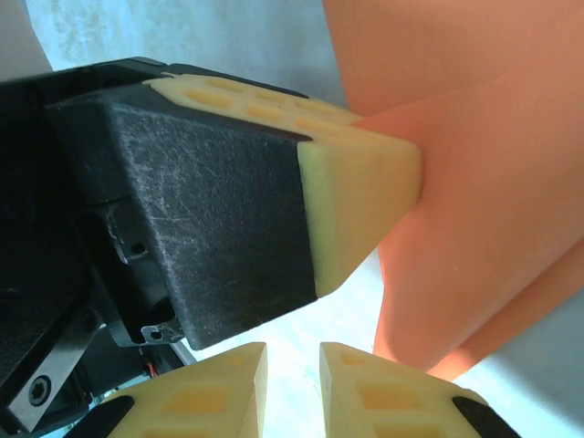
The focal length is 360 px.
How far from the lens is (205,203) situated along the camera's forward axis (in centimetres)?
6.2

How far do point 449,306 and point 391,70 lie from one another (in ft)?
0.21

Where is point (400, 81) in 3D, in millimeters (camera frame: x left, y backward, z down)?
(-28, -92, -36)

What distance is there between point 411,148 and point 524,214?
0.03m

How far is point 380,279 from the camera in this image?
0.11 meters

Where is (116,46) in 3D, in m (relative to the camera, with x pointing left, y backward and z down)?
(0.119, -0.239, -0.118)

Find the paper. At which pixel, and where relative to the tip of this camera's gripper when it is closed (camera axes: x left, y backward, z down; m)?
(474, 228), offset (-0.043, 0.009, -0.034)

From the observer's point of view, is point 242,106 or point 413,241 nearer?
point 242,106

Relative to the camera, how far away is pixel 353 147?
0.07m

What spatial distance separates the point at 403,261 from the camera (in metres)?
0.10

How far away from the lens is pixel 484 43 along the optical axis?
75 millimetres

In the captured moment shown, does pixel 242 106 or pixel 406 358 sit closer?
pixel 242 106

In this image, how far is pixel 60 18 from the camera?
1.099ft

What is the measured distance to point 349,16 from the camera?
9.8 cm

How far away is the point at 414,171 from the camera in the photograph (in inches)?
3.49

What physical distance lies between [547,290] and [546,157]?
0.03 meters

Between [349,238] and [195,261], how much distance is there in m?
0.03

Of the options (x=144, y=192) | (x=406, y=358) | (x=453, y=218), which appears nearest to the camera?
(x=144, y=192)
